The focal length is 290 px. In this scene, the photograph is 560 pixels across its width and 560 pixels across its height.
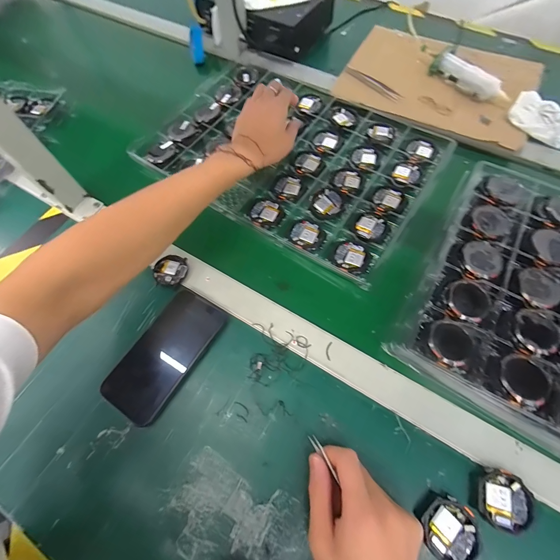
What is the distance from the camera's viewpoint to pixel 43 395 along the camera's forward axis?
0.330 m

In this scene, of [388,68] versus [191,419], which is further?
[388,68]

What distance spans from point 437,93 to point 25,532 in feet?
2.634

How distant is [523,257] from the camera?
34.3 centimetres

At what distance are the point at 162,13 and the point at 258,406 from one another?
1426 millimetres

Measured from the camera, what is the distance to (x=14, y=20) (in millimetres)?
723

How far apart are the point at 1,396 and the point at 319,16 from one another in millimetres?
747

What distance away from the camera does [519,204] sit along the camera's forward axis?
1.228 ft

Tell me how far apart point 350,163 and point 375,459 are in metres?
0.401

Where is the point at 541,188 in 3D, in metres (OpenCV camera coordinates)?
(0.338, -0.118, 0.375)

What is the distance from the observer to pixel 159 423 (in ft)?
1.034

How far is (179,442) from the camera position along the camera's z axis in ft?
1.003

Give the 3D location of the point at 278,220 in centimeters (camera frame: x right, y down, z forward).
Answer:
(-0.2, -8.6, 41.9)

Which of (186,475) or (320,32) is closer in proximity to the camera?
(186,475)

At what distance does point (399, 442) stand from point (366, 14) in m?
0.822

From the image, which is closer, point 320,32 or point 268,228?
point 268,228

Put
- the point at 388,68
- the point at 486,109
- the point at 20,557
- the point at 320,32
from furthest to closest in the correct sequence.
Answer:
1. the point at 320,32
2. the point at 388,68
3. the point at 486,109
4. the point at 20,557

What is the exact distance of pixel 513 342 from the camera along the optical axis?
0.306m

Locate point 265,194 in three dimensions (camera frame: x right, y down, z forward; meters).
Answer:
(-0.022, -0.130, 0.441)

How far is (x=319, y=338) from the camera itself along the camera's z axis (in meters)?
0.348

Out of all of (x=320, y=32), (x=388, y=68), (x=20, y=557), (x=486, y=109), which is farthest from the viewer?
(x=320, y=32)

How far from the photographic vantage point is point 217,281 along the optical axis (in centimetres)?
37.8

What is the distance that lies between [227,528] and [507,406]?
29.6 cm
